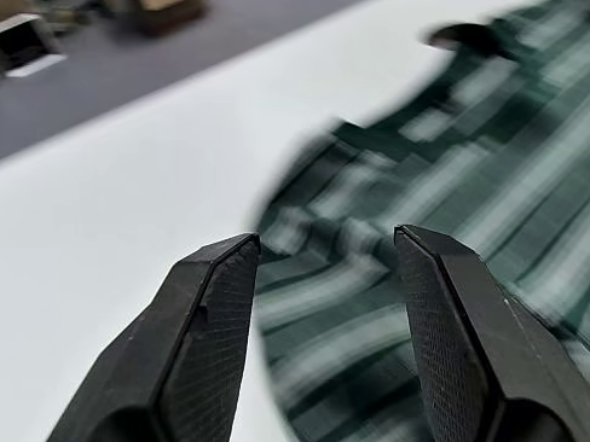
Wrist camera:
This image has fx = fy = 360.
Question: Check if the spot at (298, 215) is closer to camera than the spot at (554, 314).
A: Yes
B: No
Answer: B

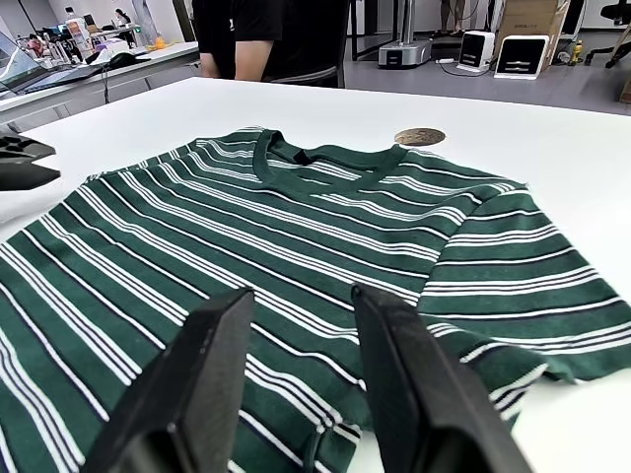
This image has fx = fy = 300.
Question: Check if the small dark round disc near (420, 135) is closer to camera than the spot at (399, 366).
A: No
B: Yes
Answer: A

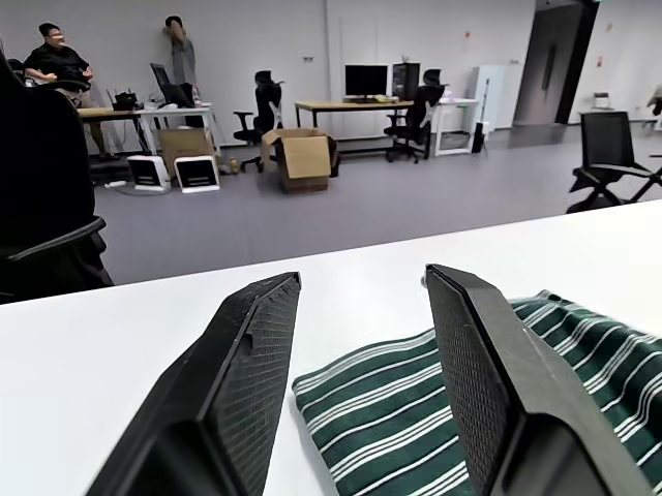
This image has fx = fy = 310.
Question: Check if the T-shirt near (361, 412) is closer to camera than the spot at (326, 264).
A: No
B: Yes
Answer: B

